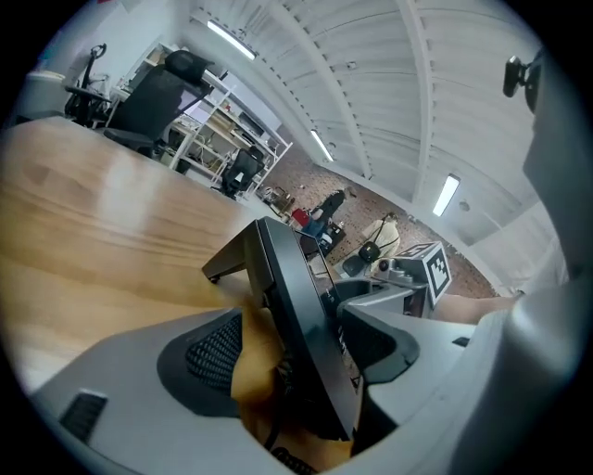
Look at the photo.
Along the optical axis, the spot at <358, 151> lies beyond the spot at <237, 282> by 276 cm.
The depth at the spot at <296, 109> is 296 cm.
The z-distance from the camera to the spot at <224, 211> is 31 cm.
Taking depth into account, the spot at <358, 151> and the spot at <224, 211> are 368 cm apart.
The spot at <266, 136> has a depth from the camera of 458 cm.
